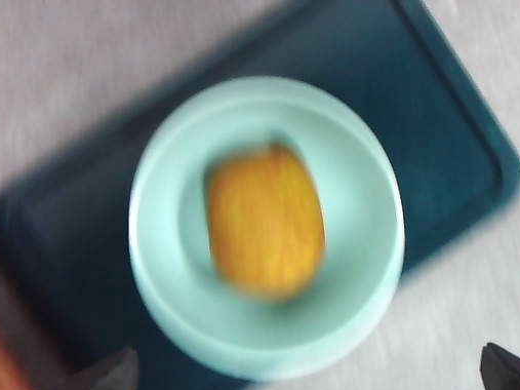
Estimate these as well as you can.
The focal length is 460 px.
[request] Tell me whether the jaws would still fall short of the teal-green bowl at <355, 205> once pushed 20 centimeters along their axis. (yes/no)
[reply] no
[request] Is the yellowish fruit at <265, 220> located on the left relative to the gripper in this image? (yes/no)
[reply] yes
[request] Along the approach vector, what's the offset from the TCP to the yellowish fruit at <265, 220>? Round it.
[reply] ~4 inches
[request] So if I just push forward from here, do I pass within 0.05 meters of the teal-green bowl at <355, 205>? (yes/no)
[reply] yes
